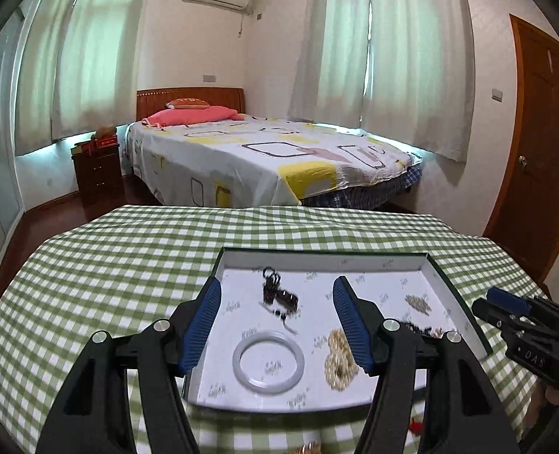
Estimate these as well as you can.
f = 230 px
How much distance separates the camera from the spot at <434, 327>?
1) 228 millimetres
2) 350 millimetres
1
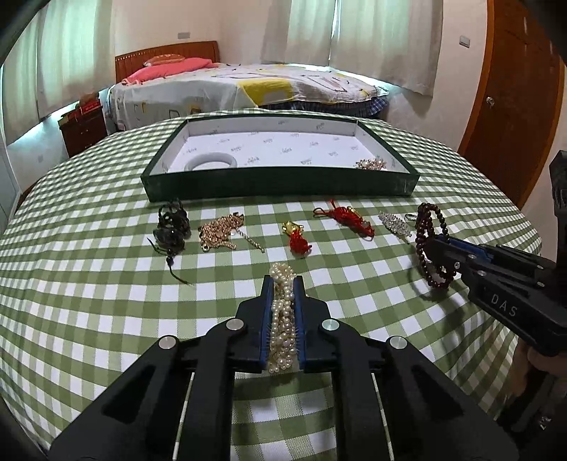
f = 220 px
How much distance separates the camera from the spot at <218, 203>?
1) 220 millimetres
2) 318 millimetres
1
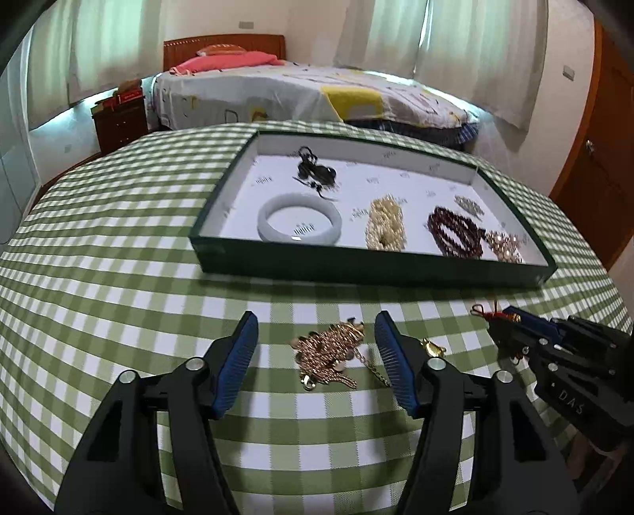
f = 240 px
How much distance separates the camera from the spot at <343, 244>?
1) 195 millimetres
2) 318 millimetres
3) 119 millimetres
1
